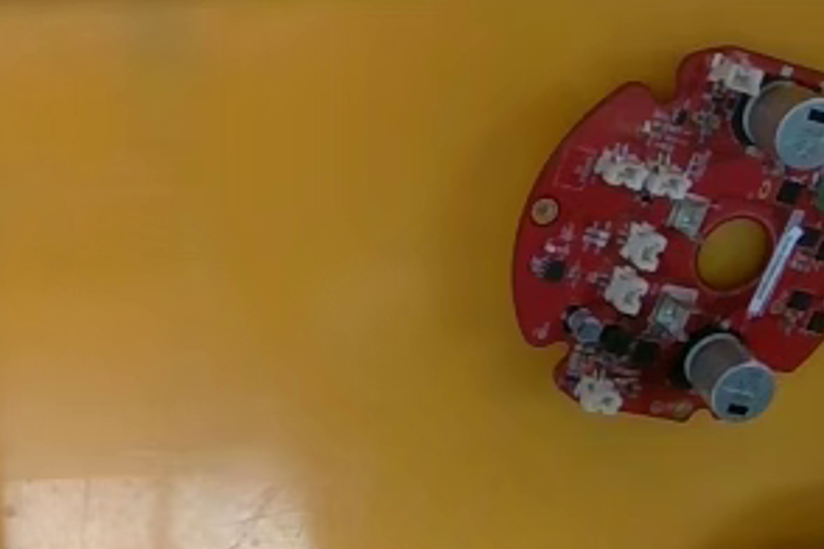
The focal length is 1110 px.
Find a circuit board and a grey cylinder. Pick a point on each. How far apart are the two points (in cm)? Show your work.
Circuit board: pixel (609, 245), depth ≈ 25.0 cm
Grey cylinder: pixel (791, 127), depth ≈ 22.9 cm
Offset in the image plane ≈ 4.1 cm
Depth offset = 25.0 - 22.9 = 2.1 cm
Distance = sqrt(offset in the image plane^2 + depth offset^2) = sqrt(4.1^2 + 2.1^2) = 4.6 cm
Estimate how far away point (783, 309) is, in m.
0.266
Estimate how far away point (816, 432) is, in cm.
28.3
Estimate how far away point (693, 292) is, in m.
0.261
